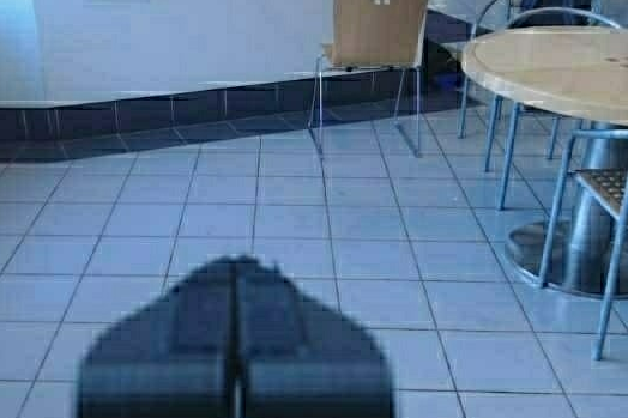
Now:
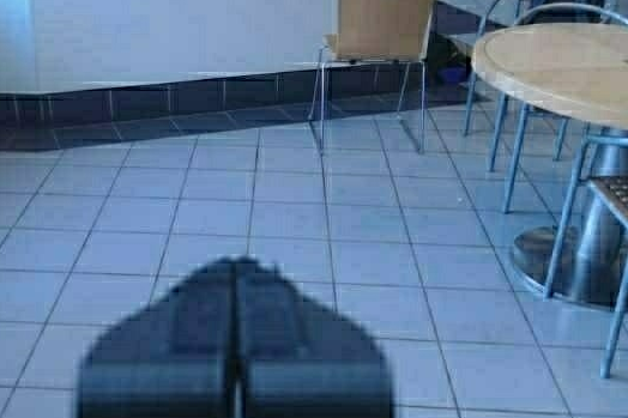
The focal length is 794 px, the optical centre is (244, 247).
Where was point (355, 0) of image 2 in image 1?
[350, 10]
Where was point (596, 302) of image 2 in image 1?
[587, 291]
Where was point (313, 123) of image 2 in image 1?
[312, 130]
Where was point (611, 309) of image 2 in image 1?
[601, 297]
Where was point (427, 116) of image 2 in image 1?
[423, 121]
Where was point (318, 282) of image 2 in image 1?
[319, 278]
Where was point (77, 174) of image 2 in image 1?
[86, 183]
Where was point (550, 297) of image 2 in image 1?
[544, 287]
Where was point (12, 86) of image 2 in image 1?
[21, 101]
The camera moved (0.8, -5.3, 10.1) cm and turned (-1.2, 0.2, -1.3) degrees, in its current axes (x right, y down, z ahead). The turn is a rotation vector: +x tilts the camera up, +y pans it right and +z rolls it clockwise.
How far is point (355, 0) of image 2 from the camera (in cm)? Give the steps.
Same point in image 1: (350, 10)
Lens distortion: small
Without the rotation = (350, 10) rotated by (1.2, -0.2, 1.3) degrees = (353, -6)
Parallax in y = -6 - 0 = -6 px, too small to triangulate
Depth by eye ≈ 290.8 cm
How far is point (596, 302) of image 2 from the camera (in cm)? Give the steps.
Same point in image 1: (587, 291)
Lens distortion: small
Without the rotation = (587, 291) rotated by (1.2, -0.2, 1.3) degrees = (582, 282)
Parallax in y = 282 - 302 = -20 px
Pixels from centre = 282 - 247 = 35 px
Depth = (focal length · move down - pixels from centre · move ahead) / parallax = (794 · (-5.3) - 35 · 10.1) / (-20) = (-4208.2 - 353.5) / (-20) = -4561.7 / (-20) = 228.1 cm
